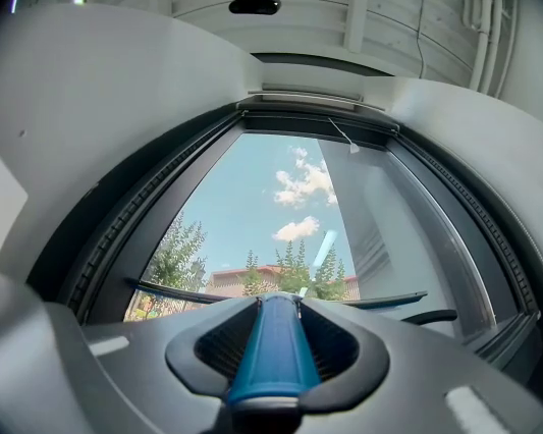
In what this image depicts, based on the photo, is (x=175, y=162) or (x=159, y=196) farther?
(x=175, y=162)

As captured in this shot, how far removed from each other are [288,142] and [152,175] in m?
0.516

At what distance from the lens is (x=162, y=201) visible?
0.226m

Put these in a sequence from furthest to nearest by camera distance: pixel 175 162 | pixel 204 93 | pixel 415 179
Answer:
pixel 415 179
pixel 204 93
pixel 175 162

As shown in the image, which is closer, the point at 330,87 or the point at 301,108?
the point at 301,108

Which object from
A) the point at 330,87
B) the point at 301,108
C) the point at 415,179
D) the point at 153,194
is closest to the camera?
the point at 153,194

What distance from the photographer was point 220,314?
0.228 feet

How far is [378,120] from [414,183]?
0.306 meters

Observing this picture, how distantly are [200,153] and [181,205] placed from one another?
5.05 inches

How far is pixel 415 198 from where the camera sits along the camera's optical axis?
0.392 m

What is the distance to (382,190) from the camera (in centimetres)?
44.8

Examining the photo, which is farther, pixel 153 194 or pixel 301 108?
pixel 301 108

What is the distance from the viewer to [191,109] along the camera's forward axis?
31.5 centimetres

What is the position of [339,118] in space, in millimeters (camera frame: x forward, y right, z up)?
(511, 260, 386)

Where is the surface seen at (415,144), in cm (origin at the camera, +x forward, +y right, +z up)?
(40.2, 51.9, 27.4)

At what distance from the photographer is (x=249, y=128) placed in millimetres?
612

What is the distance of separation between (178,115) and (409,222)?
0.659 meters

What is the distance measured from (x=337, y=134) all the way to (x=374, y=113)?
48.7cm

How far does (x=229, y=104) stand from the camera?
0.516 metres

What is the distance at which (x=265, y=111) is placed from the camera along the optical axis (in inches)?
21.40

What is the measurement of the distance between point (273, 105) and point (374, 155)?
1.546 ft

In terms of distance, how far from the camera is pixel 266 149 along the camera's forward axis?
55.8 cm

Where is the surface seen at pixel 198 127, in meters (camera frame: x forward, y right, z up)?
(0.343, -0.187, 0.225)
